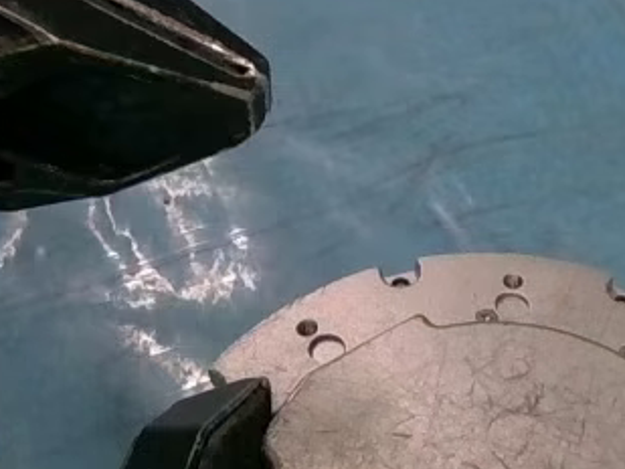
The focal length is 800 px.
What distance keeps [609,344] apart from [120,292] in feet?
0.324

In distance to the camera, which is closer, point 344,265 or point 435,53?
point 344,265

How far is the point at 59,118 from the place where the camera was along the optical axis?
0.081 metres

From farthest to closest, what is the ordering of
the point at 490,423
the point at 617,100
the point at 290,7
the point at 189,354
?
the point at 290,7, the point at 617,100, the point at 189,354, the point at 490,423

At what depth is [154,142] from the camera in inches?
3.25

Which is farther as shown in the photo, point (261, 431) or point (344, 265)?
point (344, 265)

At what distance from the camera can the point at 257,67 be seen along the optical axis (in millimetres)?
82

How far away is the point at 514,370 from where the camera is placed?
0.095m

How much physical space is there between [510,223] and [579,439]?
0.081 meters

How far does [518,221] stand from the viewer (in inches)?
6.43

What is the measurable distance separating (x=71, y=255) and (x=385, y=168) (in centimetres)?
6.8

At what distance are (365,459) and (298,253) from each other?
0.079m

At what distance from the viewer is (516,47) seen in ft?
0.656

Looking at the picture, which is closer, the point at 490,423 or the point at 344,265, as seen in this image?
the point at 490,423

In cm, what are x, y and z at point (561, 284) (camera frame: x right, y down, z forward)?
(3.5, 0.7, 11.0)

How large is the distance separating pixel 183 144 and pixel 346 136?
10.5 centimetres

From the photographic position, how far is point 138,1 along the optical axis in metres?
0.083

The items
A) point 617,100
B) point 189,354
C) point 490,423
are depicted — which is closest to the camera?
point 490,423

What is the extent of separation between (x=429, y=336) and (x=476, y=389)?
0.033ft

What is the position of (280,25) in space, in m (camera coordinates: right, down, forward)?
(-0.008, -0.053, 0.216)

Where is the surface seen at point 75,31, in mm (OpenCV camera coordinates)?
(-21, -18, 77)

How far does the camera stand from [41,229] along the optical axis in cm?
17.7

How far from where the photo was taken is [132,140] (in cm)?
8.3
